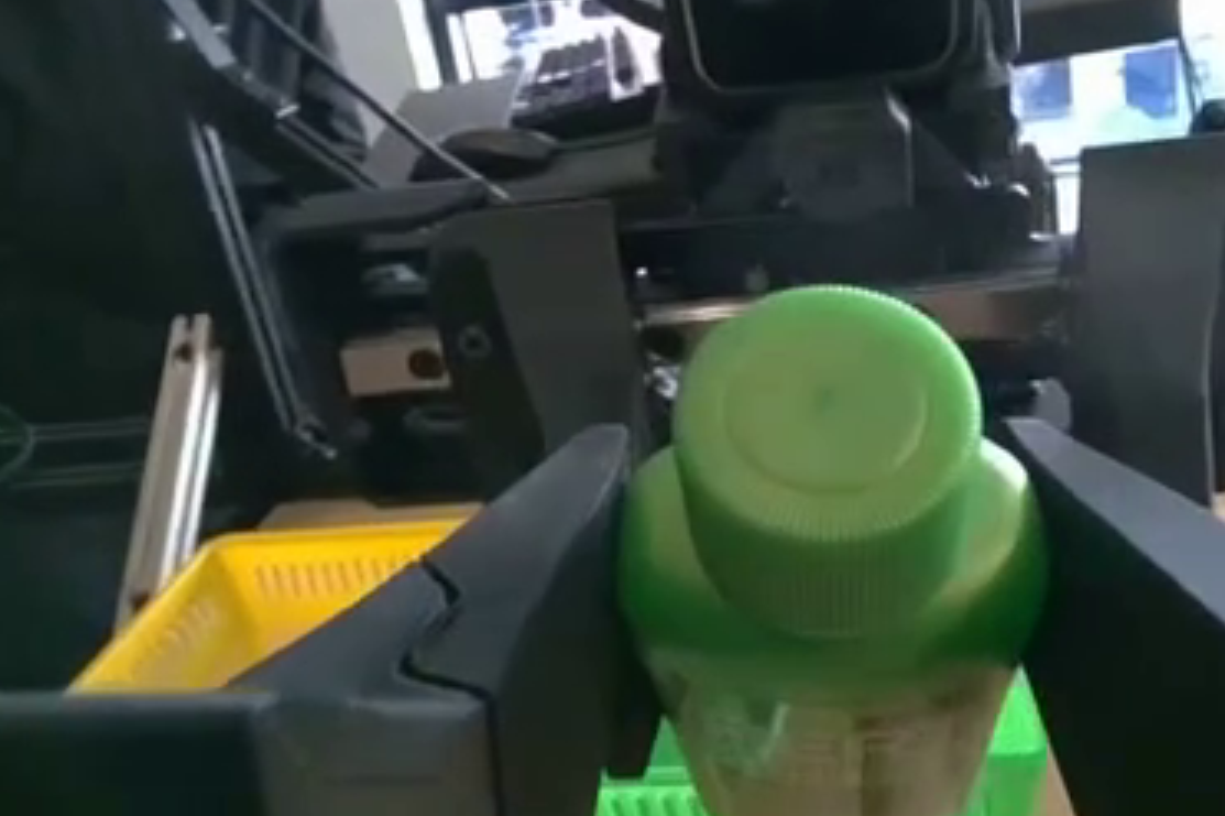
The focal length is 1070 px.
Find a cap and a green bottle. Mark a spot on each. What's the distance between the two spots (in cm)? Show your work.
Cap: at (830, 404), depth ~ 7.2 cm
Green bottle: at (830, 563), depth ~ 7.1 cm
Gap in the image plane ~ 1.1 cm
Depth gap = 7.2 - 7.1 = 0.1 cm
Total distance = sqrt(gap in the image plane**2 + depth gap**2) = sqrt(1.1**2 + 0.1**2) = 1.1 cm
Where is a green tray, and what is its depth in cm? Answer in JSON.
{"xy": [648, 811], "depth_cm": 28.2}
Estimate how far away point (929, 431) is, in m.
0.072
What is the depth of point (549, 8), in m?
3.345
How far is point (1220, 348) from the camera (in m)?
0.151
